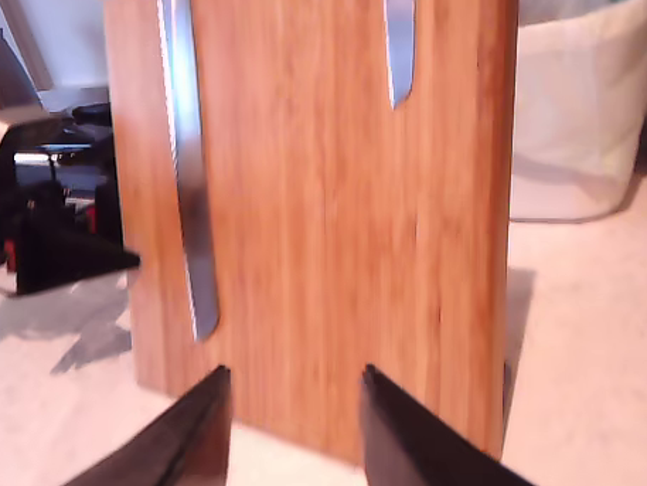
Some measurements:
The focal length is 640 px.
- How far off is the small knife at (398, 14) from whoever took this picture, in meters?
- It's 0.307 m away.
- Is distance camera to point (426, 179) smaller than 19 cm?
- no
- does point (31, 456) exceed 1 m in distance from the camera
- no
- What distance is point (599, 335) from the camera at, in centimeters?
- Close to 43.9 cm.
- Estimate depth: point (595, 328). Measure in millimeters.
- It's about 447 mm away.
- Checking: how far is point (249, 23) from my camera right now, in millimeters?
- The camera is 359 mm from point (249, 23).
